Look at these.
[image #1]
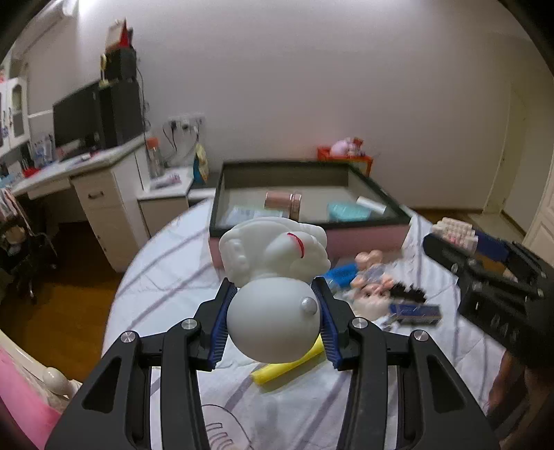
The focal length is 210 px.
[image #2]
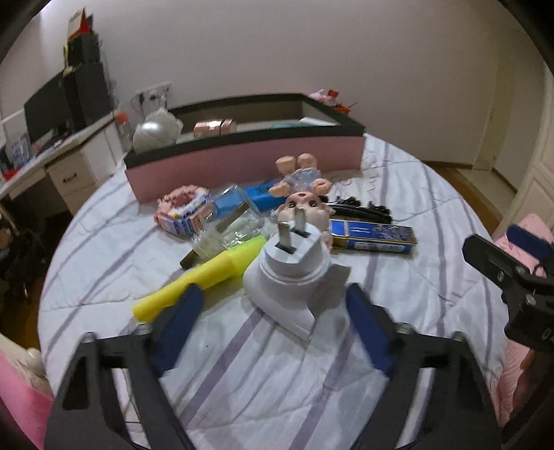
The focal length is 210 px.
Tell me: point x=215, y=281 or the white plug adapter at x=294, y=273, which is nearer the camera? The white plug adapter at x=294, y=273.
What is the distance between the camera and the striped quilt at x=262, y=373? 9.6 cm.
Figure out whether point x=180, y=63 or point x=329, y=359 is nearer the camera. Point x=329, y=359.
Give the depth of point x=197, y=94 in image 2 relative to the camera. 104.5 cm.
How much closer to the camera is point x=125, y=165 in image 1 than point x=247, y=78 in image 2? 19.3 cm.
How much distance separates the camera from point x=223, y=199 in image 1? 35.6 cm.
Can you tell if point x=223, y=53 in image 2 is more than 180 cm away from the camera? No.
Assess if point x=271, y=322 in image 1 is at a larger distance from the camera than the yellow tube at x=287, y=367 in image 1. No.
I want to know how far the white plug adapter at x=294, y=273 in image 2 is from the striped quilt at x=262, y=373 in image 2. 6.0 cm.
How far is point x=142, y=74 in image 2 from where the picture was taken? 84.4 cm.
